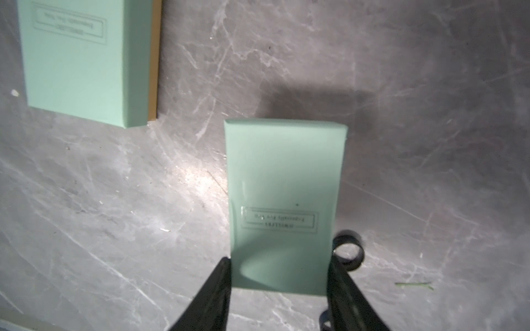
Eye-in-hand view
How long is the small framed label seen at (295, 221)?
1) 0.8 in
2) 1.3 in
2

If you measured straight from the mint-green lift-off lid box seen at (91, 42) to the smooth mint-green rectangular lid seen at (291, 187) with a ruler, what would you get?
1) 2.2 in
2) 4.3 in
2

